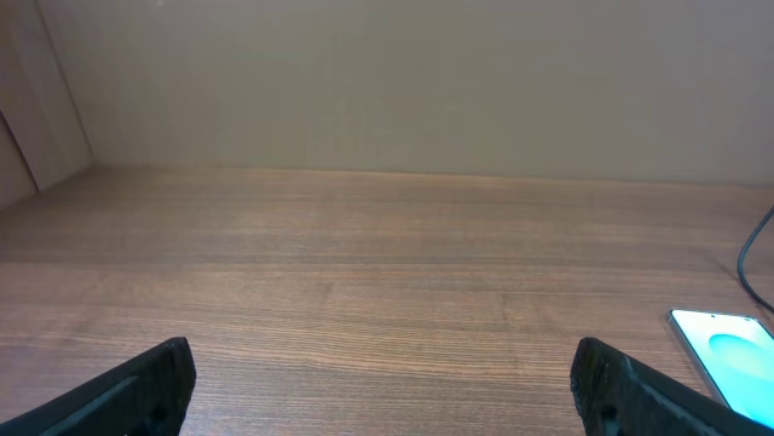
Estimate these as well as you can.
- Tell me whether the phone near <727, 339> is left or right of the end effector. Answer in a sentence.
- To line up with the phone near <727, 339>, the gripper must shift right.
- Depth estimate for the phone near <727, 339>, please. Answer in a sentence.
- The picture puts the phone near <727, 339> at a depth of 12.5 inches.
